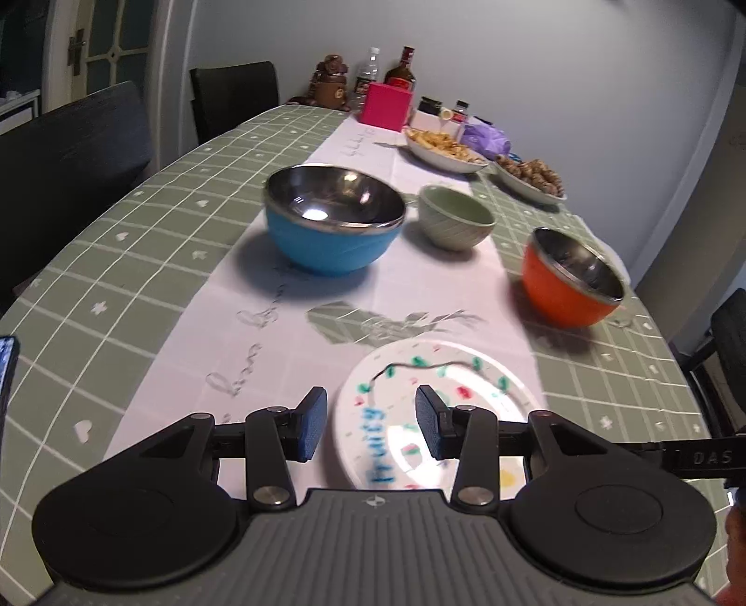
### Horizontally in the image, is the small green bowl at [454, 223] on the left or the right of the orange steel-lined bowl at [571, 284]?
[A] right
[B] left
[B]

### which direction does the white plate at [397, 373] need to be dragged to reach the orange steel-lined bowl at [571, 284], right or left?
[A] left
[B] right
[B]

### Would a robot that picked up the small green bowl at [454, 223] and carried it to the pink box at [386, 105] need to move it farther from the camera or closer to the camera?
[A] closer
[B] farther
[B]

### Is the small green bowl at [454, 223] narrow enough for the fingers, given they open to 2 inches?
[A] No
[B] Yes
[A]

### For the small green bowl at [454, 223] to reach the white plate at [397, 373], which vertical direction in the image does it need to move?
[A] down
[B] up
[A]

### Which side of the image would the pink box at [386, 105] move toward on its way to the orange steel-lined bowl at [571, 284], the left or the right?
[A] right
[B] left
[A]

